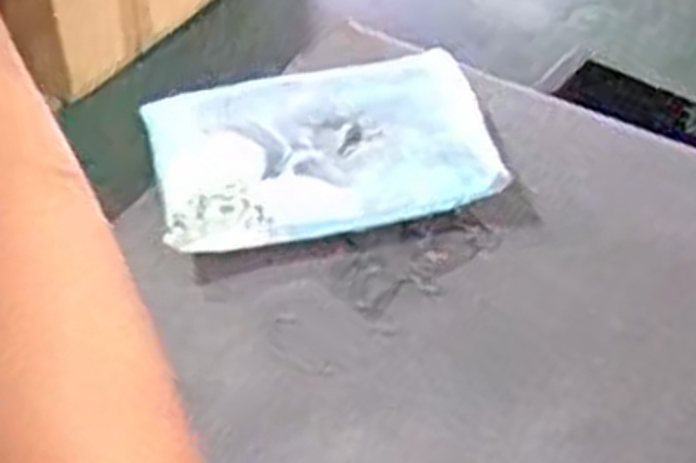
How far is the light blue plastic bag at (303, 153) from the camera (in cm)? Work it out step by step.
Edges: (157, 183), (488, 125)
True size ~ 16.5 cm
Size in pixels = sqrt((488 - 157)**2 + (183 - 125)**2) = 336 px
Focal length ~ 1360 px
Distance = focal length * true size / size in pixels = 1360 * 16.5 / 336 = 66.8 cm
